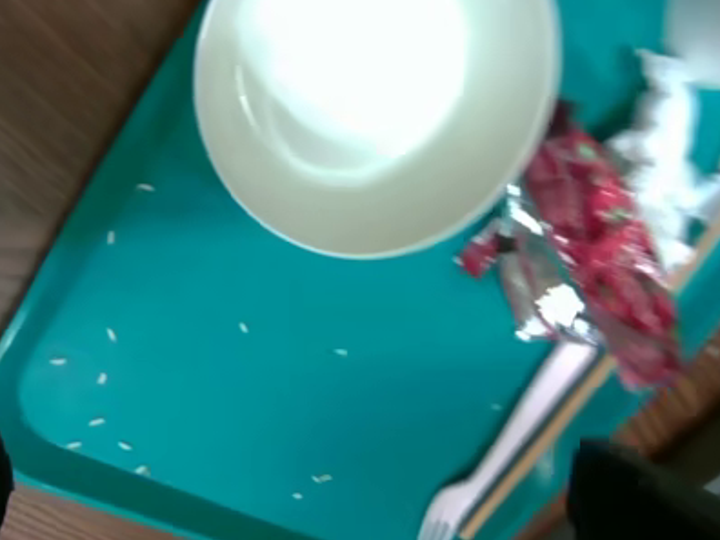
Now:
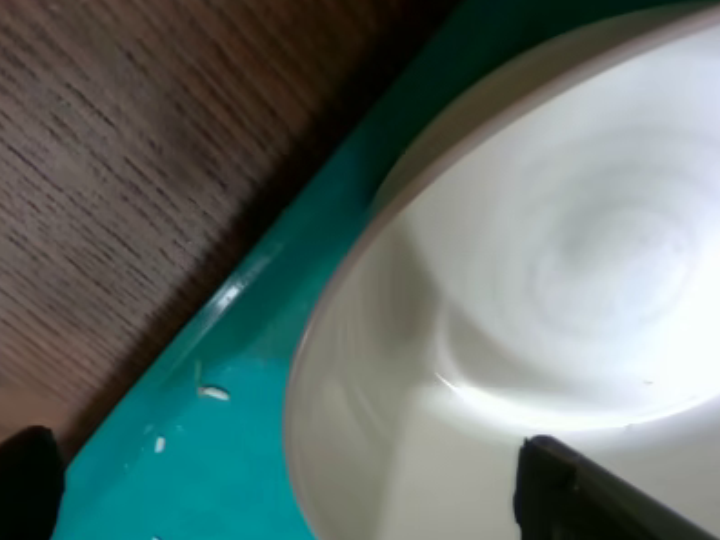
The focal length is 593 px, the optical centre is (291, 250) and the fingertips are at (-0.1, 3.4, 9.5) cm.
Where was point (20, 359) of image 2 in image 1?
[15, 186]
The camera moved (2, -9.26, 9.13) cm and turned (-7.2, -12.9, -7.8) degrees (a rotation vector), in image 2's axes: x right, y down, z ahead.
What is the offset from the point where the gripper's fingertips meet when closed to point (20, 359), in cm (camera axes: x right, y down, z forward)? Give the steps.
Same point in image 1: (15, 186)
Lens distortion: small
Corrected for the turn = (15, 186) rotated by (7.2, 12.9, 7.8) degrees = (175, 90)
Shift in y = 90 - 359 = -269 px
Pixels from centre = 90 - 250 = -160 px
Depth = (focal length * move down - pixels from centre * move ahead) / shift = (593 * (-9.26) - (-160) * 9.13) / (-269) = (-5491.18 - (-1460.8)) / (-269) = -4030.38 / (-269) = 15.0 cm
Right of the camera = (x - centre x) * depth / focal length = (20 - 291) * 15.0 / 593 = -6.9 cm
Down from the camera = (y - centre y) * depth / focal length = (359 - 250) * 15.0 / 593 = 2.8 cm
Offset = (right, down, depth) - fingertips = (-6.9, 2.8, 15.0) - (-0.1, 3.4, 9.5) = (-6.8, -0.6, 5.5) cm
Is that point where the fingertips would close? no
